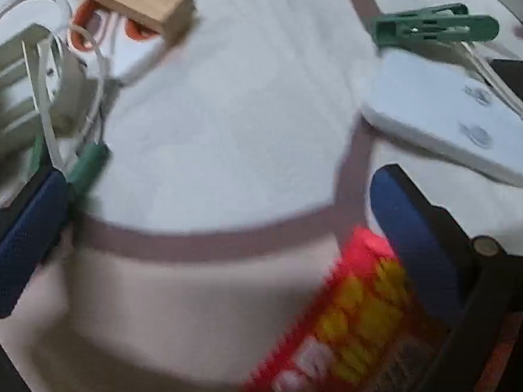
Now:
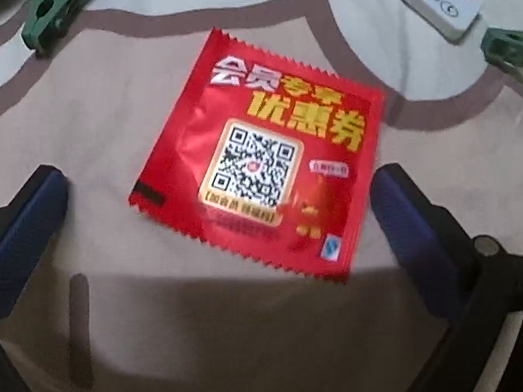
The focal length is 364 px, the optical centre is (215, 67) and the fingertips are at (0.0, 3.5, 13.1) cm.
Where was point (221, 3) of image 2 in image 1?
[233, 221]
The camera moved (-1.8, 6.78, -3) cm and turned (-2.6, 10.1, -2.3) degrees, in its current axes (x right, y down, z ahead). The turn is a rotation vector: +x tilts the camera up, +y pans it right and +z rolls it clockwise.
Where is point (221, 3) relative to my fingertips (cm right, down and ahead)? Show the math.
In image 1: (233, 221)
Lens distortion: small
Without the rotation = (233, 221) rotated by (2.6, -10.1, 2.3) degrees = (163, 202)
Parallax in y = 202 − 3 = 199 px
Pixels from centre = 202 − 67 = 135 px
Depth = (focal length × move down − pixels from centre × move ahead) ÷ parallax = (364 × 6.78 − 135 × (-3)) ÷ 199 = (2467.92 − (-405)) ÷ 199 = 2872.92 ÷ 199 = 14.4 cm
Right of the camera = (x − centre x) × depth ÷ focal length = (221 − 215) × 14.4 ÷ 364 = 0.2 cm
Down from the camera = (y − centre y) × depth ÷ focal length = (3 − 67) × 14.4 ÷ 364 = -2.5 cm
Offset = (right, down, depth) − fingertips = (0.2, -2.5, 14.4) − (0.0, 3.5, 13.1) = (0.2, -6.0, 1.3) cm
If I closed now, would that point be between the fingertips? no
